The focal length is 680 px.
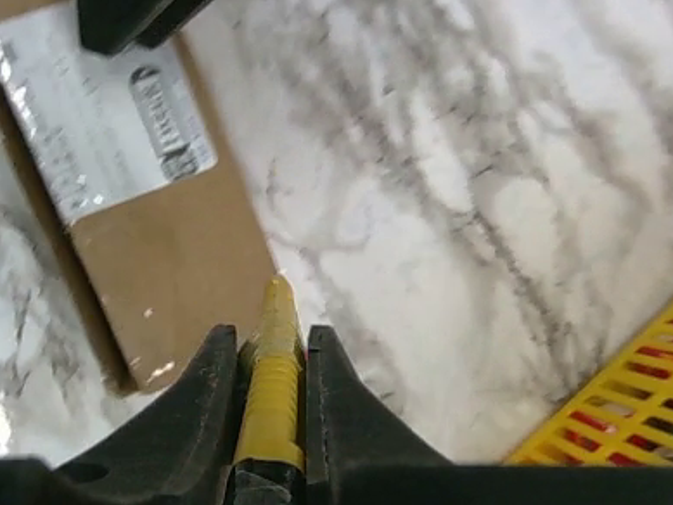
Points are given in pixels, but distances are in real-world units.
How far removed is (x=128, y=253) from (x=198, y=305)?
34 mm

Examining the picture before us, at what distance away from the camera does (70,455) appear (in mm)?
330

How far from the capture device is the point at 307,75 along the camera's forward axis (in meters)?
0.36

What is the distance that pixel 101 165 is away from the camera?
25.5cm

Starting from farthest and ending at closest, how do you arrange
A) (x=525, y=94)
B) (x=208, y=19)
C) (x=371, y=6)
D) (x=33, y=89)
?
(x=525, y=94), (x=371, y=6), (x=208, y=19), (x=33, y=89)

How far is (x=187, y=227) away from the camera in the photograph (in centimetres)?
26.9

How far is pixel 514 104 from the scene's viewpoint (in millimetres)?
408

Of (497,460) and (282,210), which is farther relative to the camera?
(497,460)

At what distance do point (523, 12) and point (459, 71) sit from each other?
2.23 inches

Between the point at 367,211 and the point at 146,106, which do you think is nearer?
the point at 146,106

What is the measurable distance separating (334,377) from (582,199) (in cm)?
36.1

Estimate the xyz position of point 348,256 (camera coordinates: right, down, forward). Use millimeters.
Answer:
(6, 2, 376)

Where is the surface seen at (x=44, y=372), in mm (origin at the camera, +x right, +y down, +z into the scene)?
(-142, 58, 322)

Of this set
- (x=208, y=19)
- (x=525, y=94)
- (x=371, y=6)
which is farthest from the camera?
(x=525, y=94)

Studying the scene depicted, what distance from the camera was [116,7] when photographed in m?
0.21

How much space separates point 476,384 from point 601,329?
3.83 inches

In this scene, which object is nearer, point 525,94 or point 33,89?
point 33,89

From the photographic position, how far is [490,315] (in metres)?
0.41

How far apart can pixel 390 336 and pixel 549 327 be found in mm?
110

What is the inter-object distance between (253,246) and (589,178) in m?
0.25

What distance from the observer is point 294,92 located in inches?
14.05

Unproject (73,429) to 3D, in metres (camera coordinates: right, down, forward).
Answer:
(-0.130, 0.088, 0.329)

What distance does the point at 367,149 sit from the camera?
375 millimetres
